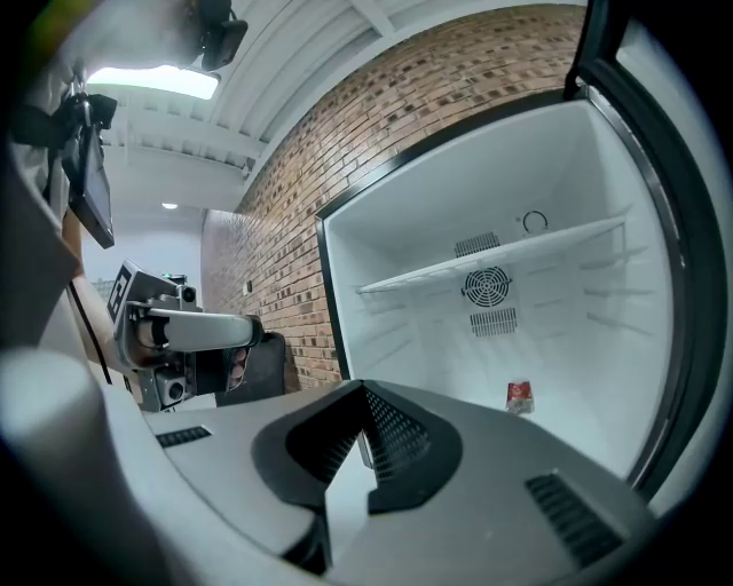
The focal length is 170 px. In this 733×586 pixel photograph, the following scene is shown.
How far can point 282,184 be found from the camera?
100.5 centimetres

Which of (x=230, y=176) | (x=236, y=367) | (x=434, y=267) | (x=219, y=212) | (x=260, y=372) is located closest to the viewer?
(x=236, y=367)

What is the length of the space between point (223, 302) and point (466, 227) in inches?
111.91

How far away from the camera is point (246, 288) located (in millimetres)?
1395

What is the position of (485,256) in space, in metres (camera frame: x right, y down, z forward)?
(0.130, -0.036, 0.161)

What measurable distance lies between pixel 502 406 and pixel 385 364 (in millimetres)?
280

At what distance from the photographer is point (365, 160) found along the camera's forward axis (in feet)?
2.030

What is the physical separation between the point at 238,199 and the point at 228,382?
7.205ft

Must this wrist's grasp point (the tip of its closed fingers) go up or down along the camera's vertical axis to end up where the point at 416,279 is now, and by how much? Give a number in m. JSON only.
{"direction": "up", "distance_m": 0.070}

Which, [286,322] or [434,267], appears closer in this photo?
[434,267]

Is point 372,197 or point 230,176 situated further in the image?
point 230,176

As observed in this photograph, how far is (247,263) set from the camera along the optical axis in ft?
4.525

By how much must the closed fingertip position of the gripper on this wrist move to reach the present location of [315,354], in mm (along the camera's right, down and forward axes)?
(-246, 280, 746)

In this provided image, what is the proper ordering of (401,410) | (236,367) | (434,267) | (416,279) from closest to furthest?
(401,410)
(236,367)
(434,267)
(416,279)

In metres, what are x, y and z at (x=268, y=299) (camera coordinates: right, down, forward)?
(-0.682, 0.063, 1.142)

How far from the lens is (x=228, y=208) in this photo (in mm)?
1626

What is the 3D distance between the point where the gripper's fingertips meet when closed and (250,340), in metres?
0.089

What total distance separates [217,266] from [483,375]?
11.139 ft

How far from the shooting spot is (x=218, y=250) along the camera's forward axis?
226.3 centimetres

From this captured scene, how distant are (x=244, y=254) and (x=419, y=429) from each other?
1848mm

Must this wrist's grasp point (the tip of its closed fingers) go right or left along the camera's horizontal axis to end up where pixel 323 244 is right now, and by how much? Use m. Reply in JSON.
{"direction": "left", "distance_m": 0.058}

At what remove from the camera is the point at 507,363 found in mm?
265

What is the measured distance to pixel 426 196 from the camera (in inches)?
8.80

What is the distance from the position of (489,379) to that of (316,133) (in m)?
1.346

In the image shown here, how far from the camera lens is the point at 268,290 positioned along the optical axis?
3.722 ft

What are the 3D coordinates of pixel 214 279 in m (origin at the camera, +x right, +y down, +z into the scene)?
(-2.630, -0.188, 2.483)

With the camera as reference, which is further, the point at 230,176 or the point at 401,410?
the point at 230,176
